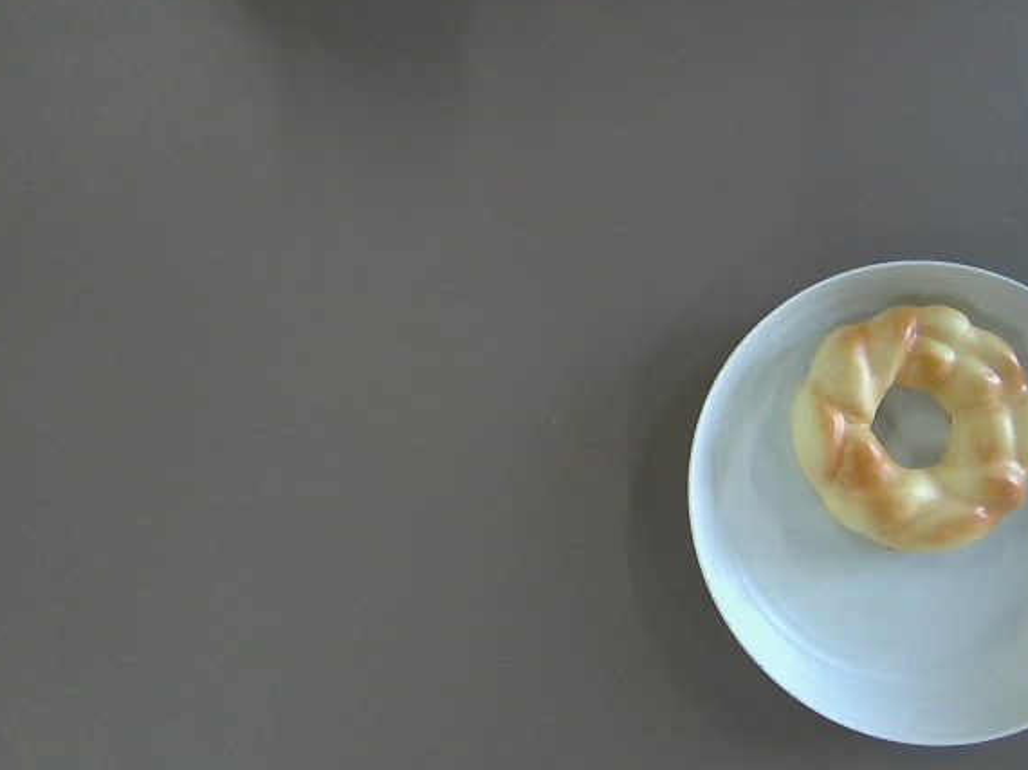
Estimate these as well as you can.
The donut near (936, 507) is approximately 4.0 inches in width.
Relative to the camera, the donut near (936, 507) sits at a depth of 13.4 inches.
The range from the camera to the plate near (965, 644) is 14.0 inches.
